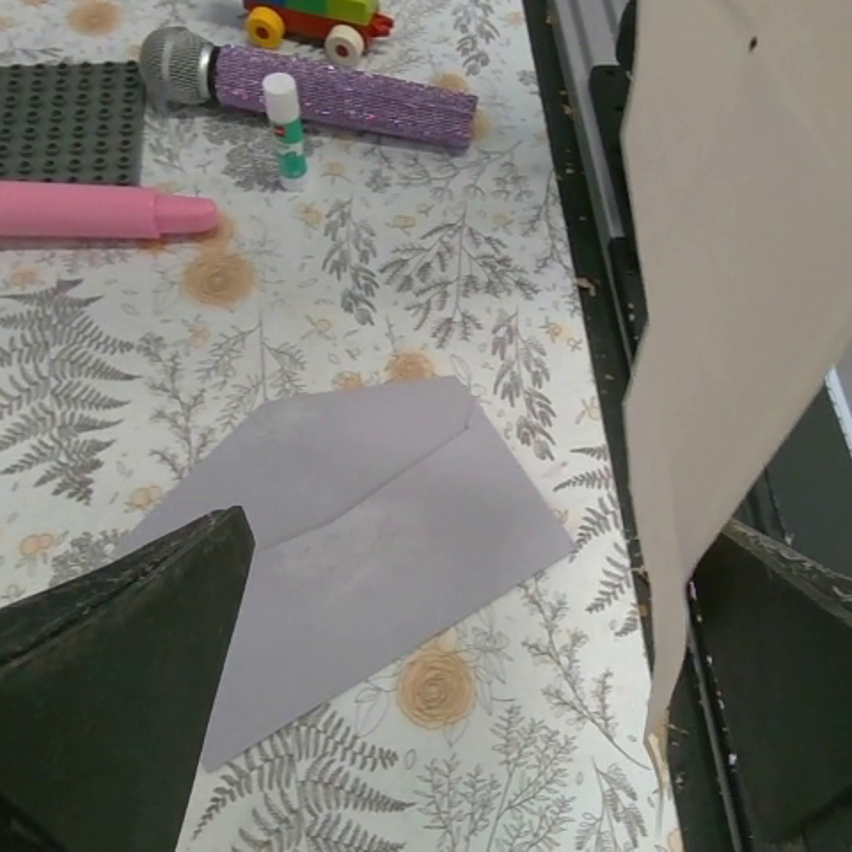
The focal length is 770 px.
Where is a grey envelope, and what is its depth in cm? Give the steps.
Location: (405, 524)
Edge pixels: (246, 421), (392, 660)
Apparent size = sqrt((392 - 246)^2 + (660 - 421)^2) = 280 px
Real size: about 16.2 cm
Distance from the camera = focal length * real size / apparent size = 770 * 16.2 / 280 = 44.5 cm
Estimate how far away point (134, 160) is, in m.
0.520
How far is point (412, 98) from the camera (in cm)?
53.3
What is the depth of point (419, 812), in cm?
36.4
